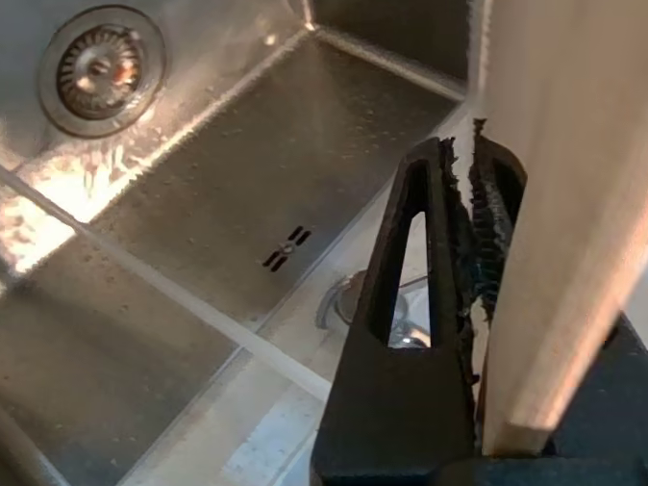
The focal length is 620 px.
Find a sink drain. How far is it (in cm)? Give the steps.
Pixel: (103, 60)
Endpoints: (70, 133), (132, 9)
Span in pixels = √((132 − 70)² + (133 − 9)²) = 139 px
True span ≈ 11.4 cm
Depth = focal length × true span ÷ span in pixels = 620 × 11.4 ÷ 139 = 50.8 cm
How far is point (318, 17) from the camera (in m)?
0.69
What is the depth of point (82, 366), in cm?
48.2
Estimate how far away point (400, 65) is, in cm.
67.4
